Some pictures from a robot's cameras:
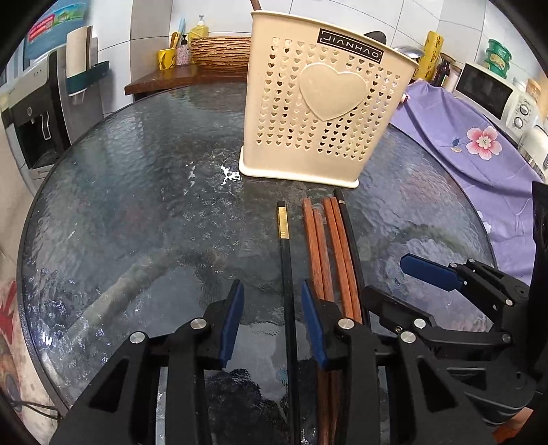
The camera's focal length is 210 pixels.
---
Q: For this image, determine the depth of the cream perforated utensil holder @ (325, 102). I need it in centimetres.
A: 14.4 centimeters
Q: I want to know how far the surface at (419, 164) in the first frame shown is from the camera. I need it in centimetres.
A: 33.5 centimeters
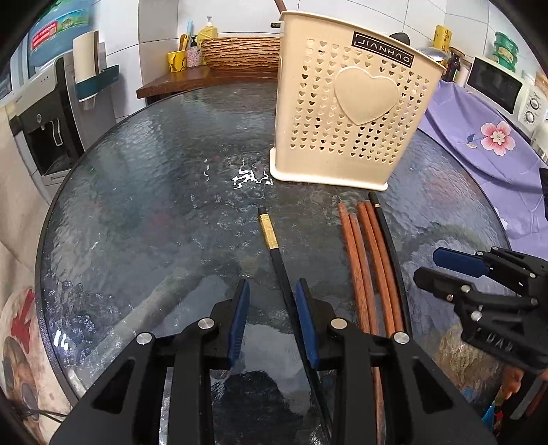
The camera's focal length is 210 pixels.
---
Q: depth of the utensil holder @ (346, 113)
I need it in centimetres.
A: 14.4 centimeters
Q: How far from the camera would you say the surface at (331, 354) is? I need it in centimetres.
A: 6.4 centimeters
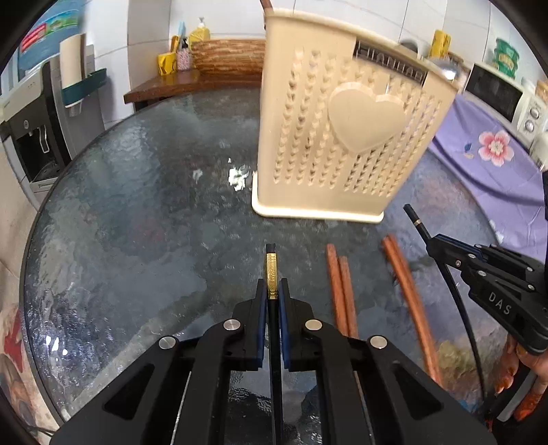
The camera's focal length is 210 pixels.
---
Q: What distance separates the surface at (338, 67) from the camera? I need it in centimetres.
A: 8.6 centimeters
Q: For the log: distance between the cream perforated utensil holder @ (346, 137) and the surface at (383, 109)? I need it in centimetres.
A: 3.3 centimeters
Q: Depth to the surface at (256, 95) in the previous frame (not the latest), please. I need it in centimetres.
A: 39.5 centimeters
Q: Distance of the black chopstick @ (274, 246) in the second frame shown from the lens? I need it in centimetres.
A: 15.4 centimeters
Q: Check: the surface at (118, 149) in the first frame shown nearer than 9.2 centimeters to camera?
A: no
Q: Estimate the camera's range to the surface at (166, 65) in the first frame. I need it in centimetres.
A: 63.3 centimeters
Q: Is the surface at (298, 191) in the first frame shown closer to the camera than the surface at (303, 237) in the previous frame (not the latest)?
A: no
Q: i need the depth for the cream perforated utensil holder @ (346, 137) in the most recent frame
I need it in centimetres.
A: 12.4 centimeters
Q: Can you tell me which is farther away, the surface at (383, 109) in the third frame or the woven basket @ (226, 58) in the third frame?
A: the woven basket @ (226, 58) in the third frame
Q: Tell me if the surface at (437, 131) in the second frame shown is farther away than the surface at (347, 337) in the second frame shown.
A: yes
